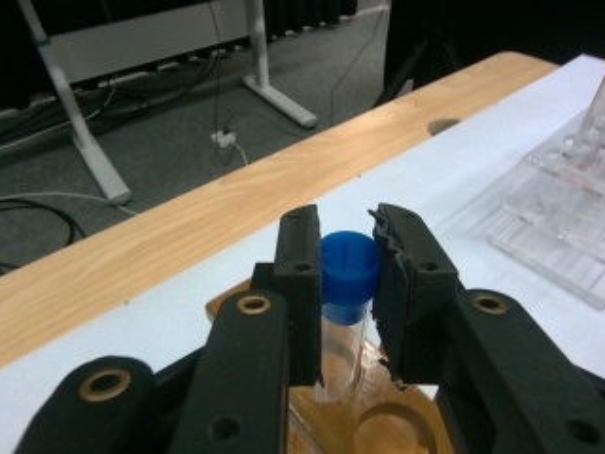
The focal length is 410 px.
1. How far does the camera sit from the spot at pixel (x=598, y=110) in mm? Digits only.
248
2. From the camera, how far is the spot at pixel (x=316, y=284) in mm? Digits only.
73
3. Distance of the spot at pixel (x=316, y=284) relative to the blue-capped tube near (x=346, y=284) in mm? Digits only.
17
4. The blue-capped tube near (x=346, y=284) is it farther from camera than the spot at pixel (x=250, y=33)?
No
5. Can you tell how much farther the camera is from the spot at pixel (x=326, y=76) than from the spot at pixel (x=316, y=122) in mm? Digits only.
350
